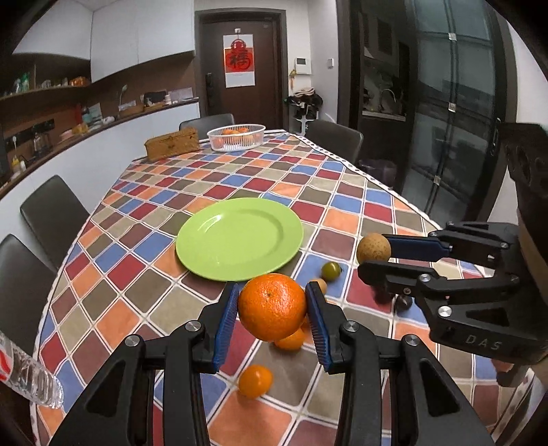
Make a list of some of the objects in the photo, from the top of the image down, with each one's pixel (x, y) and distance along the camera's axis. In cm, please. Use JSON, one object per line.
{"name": "white intercom panel", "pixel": [302, 66], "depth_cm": 178.5}
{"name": "black chair", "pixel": [203, 125], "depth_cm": 113.8}
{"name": "white plastic basket", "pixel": [254, 138], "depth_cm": 83.6}
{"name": "brown woven box", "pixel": [185, 140], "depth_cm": 82.8}
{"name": "black chair", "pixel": [345, 142], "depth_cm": 70.0}
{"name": "green plate", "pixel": [241, 239], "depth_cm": 36.3}
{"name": "green round fruit", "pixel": [330, 271], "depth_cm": 27.9}

